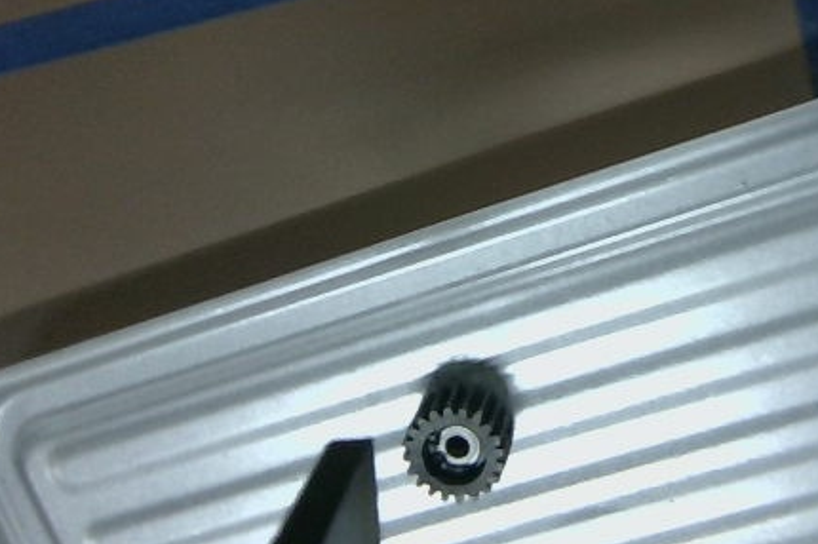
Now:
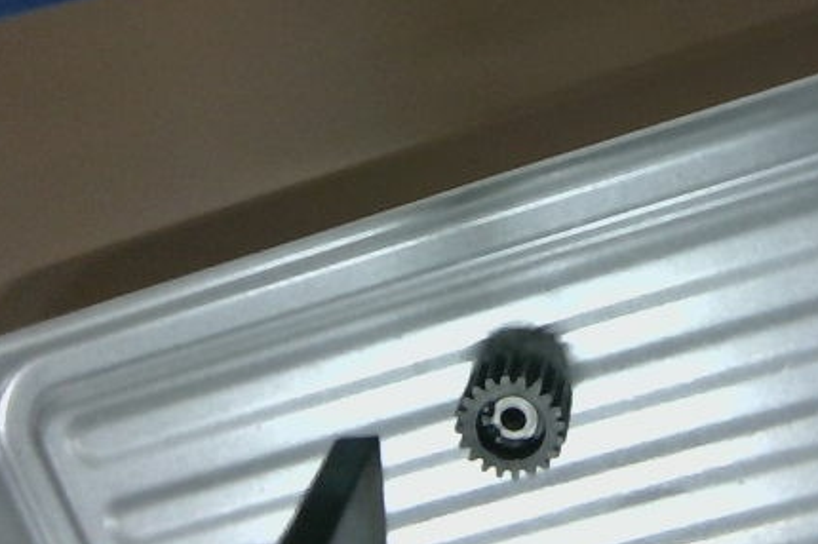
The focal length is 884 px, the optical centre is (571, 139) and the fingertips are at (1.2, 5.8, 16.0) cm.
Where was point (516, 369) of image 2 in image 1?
[458, 401]
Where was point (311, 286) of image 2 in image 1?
[272, 323]
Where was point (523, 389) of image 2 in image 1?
[465, 419]
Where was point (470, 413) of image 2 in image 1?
[417, 443]
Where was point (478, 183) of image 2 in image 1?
[430, 227]
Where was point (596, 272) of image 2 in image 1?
[532, 309]
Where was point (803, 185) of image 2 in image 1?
[720, 227]
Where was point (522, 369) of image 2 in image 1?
[464, 401]
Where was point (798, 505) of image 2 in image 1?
[725, 521]
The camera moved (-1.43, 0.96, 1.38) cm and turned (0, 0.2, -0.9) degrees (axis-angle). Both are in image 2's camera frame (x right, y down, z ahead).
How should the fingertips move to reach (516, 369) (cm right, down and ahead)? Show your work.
Same point in image 1: (458, 401)
Lens distortion: small
Corrected for the turn = (458, 401) rotated by (0, -0.2, 0.9) degrees = (451, 399)
Parallax in x = 451 − 516 = -65 px
Pixels from centre = 451 − 571 = -120 px
Depth = (focal length × move right − pixels from centre × move ahead) ÷ parallax = (884 × (-1.43) − (-120) × 1.38) ÷ (-65) = (-1264.12 − (-165.6)) ÷ (-65) = -1098.52 ÷ (-65) = 16.9 cm
Right of the camera = (x − centre x) × depth ÷ focal length = (516 − 571) × 16.9 ÷ 884 = -1.1 cm
Down from the camera = (y − centre y) × depth ÷ focal length = (369 − 139) × 16.9 ÷ 884 = 4.4 cm
Offset = (right, down, depth) − fingertips = (-1.1, 4.4, 16.9) − (1.2, 5.8, 16.0) = (-2.3, -1.4, 0.9) cm
Between the fingers? maybe
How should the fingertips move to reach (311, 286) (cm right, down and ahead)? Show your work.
Same point in image 1: (272, 323)
Lens distortion: small
Corrected for the turn = (272, 323) rotated by (0, -0.2, 0.9) degrees = (266, 318)
Parallax in x = 266 − 311 = -45 px
Pixels from centre = 266 − 571 = -305 px
Depth = (focal length × move right − pixels from centre × move ahead) ÷ parallax = (884 × (-1.43) − (-305) × 1.38) ÷ (-45) = (-1264.12 − (-420.9)) ÷ (-45) = -843.22 ÷ (-45) = 18.7 cm
Right of the camera = (x − centre x) × depth ÷ focal length = (311 − 571) × 18.7 ÷ 884 = -5.5 cm
Down from the camera = (y − centre y) × depth ÷ focal length = (286 − 139) × 18.7 ÷ 884 = 3.1 cm
Offset = (right, down, depth) − fingertips = (-5.5, 3.1, 18.7) − (1.2, 5.8, 16.0) = (-6.7, -2.7, 2.7) cm
Between the fingers? no
